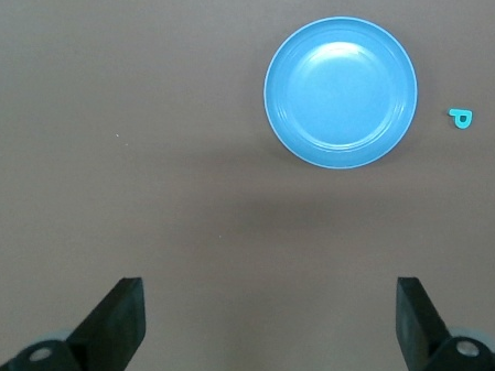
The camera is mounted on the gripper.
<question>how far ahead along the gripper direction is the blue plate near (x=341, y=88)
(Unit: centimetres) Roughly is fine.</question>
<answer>41</answer>
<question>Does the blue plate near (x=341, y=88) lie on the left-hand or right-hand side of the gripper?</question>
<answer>right</answer>
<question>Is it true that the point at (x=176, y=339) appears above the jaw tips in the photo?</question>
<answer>no</answer>
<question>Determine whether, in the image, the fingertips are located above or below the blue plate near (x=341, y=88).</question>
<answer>below</answer>
